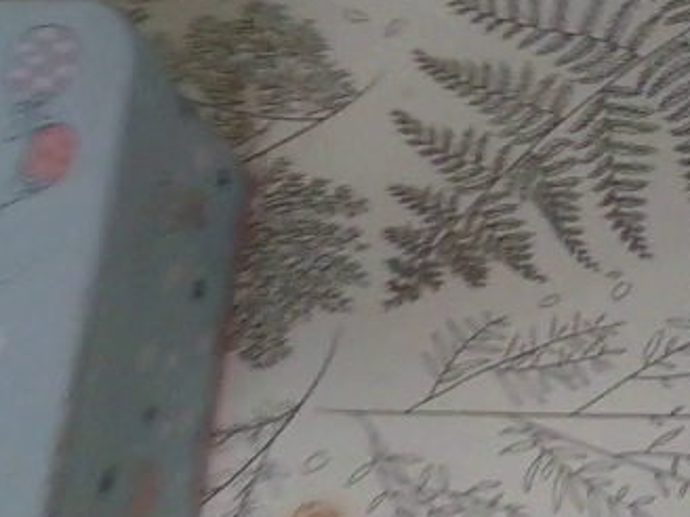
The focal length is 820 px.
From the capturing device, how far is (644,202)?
0.21 meters

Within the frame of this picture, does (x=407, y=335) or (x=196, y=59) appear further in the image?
(x=196, y=59)

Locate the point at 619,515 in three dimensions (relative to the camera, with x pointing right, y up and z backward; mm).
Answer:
(65, -60, -187)

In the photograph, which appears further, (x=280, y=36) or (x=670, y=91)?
(x=280, y=36)

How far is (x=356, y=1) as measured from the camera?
24.2 centimetres

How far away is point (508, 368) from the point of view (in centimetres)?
20.3

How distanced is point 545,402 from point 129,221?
10.7 centimetres

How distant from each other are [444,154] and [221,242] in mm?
63

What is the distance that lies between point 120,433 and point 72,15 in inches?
3.30

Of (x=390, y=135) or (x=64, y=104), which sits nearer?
(x=64, y=104)

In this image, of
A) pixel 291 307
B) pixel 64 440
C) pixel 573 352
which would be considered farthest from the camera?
pixel 291 307

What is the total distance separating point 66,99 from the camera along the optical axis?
0.16 metres

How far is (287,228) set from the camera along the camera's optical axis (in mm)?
227

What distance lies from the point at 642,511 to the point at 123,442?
0.391 feet

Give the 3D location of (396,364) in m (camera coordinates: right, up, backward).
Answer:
(0.013, -0.027, -0.210)

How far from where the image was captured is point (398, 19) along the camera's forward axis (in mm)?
237

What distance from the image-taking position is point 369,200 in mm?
224

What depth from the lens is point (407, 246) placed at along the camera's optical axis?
218mm

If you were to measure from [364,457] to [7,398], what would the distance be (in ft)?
0.30

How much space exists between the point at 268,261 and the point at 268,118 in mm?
42

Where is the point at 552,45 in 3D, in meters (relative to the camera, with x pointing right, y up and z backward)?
(0.055, 0.056, -0.224)

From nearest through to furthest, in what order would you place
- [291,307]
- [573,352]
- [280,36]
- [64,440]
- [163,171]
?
[64,440], [163,171], [573,352], [291,307], [280,36]

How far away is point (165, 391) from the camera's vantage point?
18.4 centimetres
